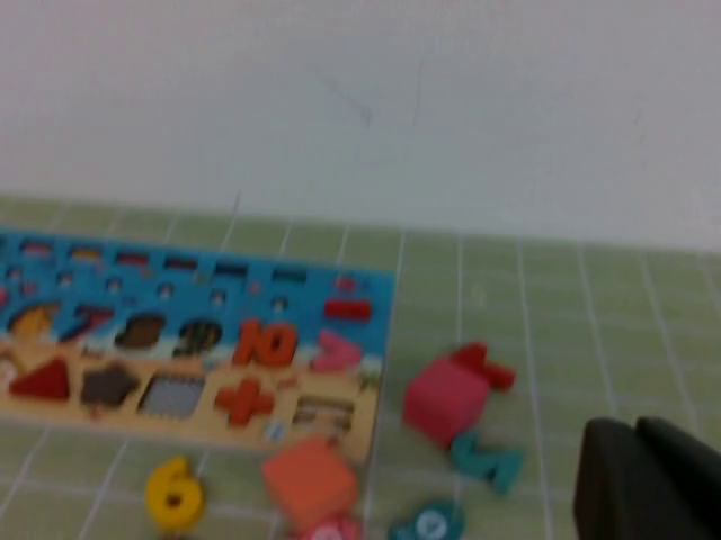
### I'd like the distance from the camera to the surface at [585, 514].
Roughly 11.1 cm.

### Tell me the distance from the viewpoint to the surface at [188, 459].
Roughly 40.1 cm.

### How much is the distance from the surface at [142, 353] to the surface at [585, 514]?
Roughly 39.4 cm.

